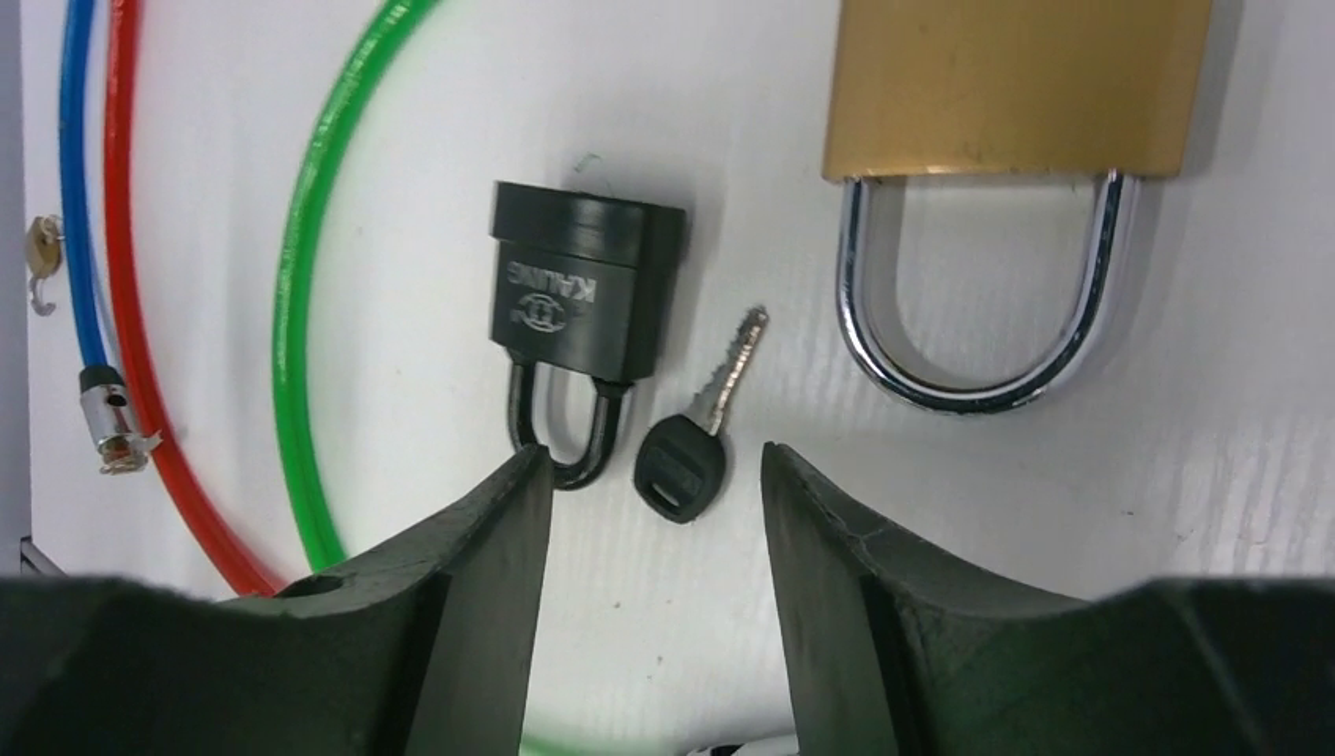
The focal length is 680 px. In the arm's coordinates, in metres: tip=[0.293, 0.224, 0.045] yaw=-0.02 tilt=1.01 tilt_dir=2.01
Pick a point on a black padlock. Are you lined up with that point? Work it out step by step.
Black padlock: at (591, 248)
Where the gripper would land if lowered vertically: (744, 439)
Error right in the picture ≈ -0.030 m
Error up in the picture ≈ 0.050 m
Picture right, in the arm's axes = (cos(yaw), sin(yaw)) = (cos(-0.02), sin(-0.02)) = (1.000, -0.020)
Picture up, in the arm's axes = (-sin(yaw), cos(yaw)) = (0.020, 1.000)
Move = error right * picture right + error up * picture up = -0.030 * (1.000, -0.020) + 0.050 * (0.020, 1.000) = (-0.029, 0.051) m
New position = tip + move = (0.293, 0.224) + (-0.029, 0.051) = (0.264, 0.275) m
Distance to move = sqrt((-0.029)^2 + 0.051^2) = 0.059 m
Lined up (within 0.02 m)? 0.059 >= 0.02, so no
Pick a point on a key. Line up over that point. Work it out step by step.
Key: at (684, 457)
Where the gripper would land if lowered vertically: (744, 439)
Error right in the picture ≈ -0.015 m
Error up in the picture ≈ -0.005 m
Picture right, in the arm's axes = (cos(yaw), sin(yaw)) = (cos(-0.02), sin(-0.02)) = (1.000, -0.020)
Picture up, in the arm's axes = (-sin(yaw), cos(yaw)) = (0.020, 1.000)
Move = error right * picture right + error up * picture up = -0.015 * (1.000, -0.020) + (-0.005) * (0.020, 1.000) = (-0.015, -0.005) m
New position = tip + move = (0.293, 0.224) + (-0.015, -0.005) = (0.278, 0.219) m
Distance to move = sqrt((-0.015)^2 + (-0.005)^2) = 0.016 m
Already lined up (within 0.02 m)? 0.016 < 0.02, so yes
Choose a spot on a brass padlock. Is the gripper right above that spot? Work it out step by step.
Brass padlock: at (1017, 85)
Where the gripper would land if lowered vertically: (744, 439)
Error right in the picture ≈ 0.067 m
Error up in the picture ≈ 0.075 m
Picture right, in the arm's axes = (cos(yaw), sin(yaw)) = (cos(-0.02), sin(-0.02)) = (1.000, -0.020)
Picture up, in the arm's axes = (-sin(yaw), cos(yaw)) = (0.020, 1.000)
Move = error right * picture right + error up * picture up = 0.067 * (1.000, -0.020) + 0.075 * (0.020, 1.000) = (0.069, 0.074) m
New position = tip + move = (0.293, 0.224) + (0.069, 0.074) = (0.362, 0.298) m
Distance to move = sqrt(0.069^2 + 0.074^2) = 0.101 m
Lined up (within 0.02 m)? 0.101 >= 0.02, so no
